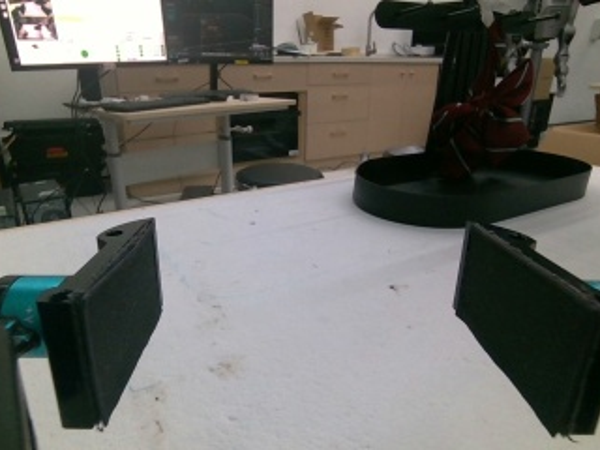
Input: How much greater is the camera distance to the surface at (222, 149) than to the surface at (261, 379) in cm?
Output: About 185.3 centimeters further away.
Input: Let me know the depth of the surface at (424, 59). In cm, please.
Output: I'd say 319.9 centimeters.
Input: Judging by depth only, is the surface at (104, 400) nearer to the viewer than the surface at (195, 282)? Answer yes or no.
Output: Yes.
Input: The surface at (210, 180) — depth in cm?
Output: 270.4 centimeters or so.
Input: Distance of the surface at (370, 366) from the lens in cm?
Output: 20.4 centimeters, roughly.
